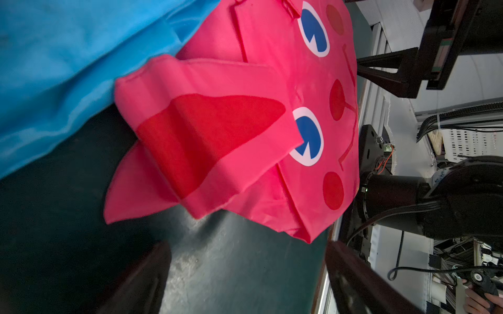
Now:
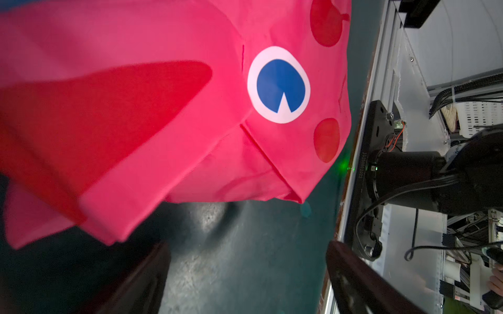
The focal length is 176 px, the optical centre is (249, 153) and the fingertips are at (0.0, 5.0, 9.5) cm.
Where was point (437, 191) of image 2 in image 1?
[421, 215]
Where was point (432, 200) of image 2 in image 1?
[417, 224]
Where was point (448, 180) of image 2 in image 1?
[432, 206]
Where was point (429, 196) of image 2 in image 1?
[414, 220]
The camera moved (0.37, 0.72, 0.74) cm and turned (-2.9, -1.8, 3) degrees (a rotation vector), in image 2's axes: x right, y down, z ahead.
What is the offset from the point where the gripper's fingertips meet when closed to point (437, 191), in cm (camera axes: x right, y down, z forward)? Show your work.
In image 1: (421, 215)
Lens distortion: small
With the camera's turn undone = (421, 215) rotated by (2.9, 1.8, -3) degrees = (432, 198)
Parallax in y = 198 - 191 = 7 px, too small to triangulate
Estimated depth ~ 17.8 cm
Right of the camera ~ 19.0 cm
Down from the camera ~ 3.6 cm
From the fingertips = (right, down, depth) - fingertips = (19.0, 3.6, 17.8) - (0.0, 5.0, 9.5) = (19.0, -1.4, 8.3) cm
Between the fingers? no
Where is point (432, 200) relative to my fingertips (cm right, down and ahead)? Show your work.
In image 1: (417, 224)
Lens distortion: small
With the camera's turn undone = (417, 224) rotated by (2.9, 1.8, -3) degrees = (428, 207)
Parallax in y = 207 - 200 = 7 px, too small to triangulate
Estimated depth ~ 18.3 cm
Right of the camera ~ 19.0 cm
Down from the camera ~ 4.6 cm
From the fingertips = (right, down, depth) - fingertips = (19.0, 4.6, 18.3) - (0.0, 5.0, 9.5) = (19.0, -0.4, 8.8) cm
Between the fingers? no
